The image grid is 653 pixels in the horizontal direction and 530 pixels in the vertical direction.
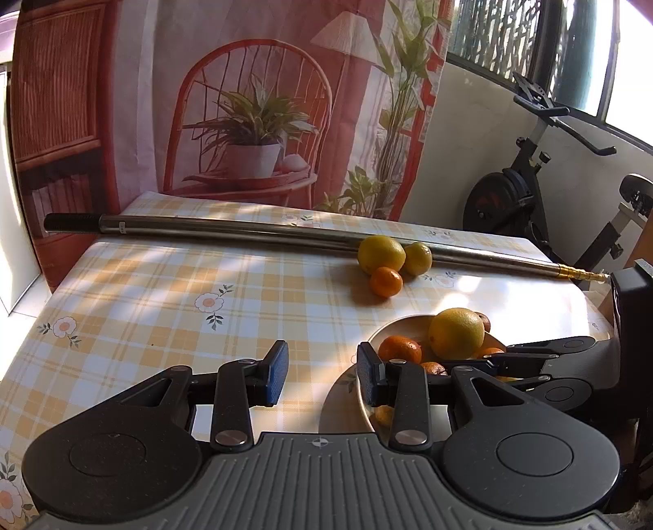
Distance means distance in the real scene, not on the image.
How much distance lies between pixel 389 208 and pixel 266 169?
0.58 metres

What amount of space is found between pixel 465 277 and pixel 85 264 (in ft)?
1.82

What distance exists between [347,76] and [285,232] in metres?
0.55

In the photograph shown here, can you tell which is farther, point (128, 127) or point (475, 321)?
point (128, 127)

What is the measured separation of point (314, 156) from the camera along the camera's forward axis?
78.6 cm

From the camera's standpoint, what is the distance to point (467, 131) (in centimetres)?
134.2

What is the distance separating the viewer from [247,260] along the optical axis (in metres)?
0.38

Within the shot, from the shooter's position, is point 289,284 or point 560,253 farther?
point 560,253

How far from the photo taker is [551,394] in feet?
0.43

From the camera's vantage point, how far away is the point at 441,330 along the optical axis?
0.899 feet

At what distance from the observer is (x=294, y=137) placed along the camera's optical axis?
699mm

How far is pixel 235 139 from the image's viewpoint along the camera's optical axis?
605 millimetres

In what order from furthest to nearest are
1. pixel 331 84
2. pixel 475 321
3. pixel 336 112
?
1. pixel 336 112
2. pixel 331 84
3. pixel 475 321

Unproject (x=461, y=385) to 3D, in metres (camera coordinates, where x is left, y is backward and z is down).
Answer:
(-0.043, -0.081, 0.033)

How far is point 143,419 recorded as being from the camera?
61 millimetres

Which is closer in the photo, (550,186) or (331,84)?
(331,84)

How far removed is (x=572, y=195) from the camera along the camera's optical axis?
102.7 centimetres

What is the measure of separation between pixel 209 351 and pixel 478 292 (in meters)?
0.38

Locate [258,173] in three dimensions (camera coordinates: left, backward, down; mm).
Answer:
(147, -694, -244)

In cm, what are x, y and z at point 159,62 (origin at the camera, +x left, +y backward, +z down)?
(29.5, -40.0, -39.1)

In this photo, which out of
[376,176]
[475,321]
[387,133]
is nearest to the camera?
[475,321]

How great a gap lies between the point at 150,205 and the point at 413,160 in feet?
3.02

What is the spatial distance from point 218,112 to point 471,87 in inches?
52.99
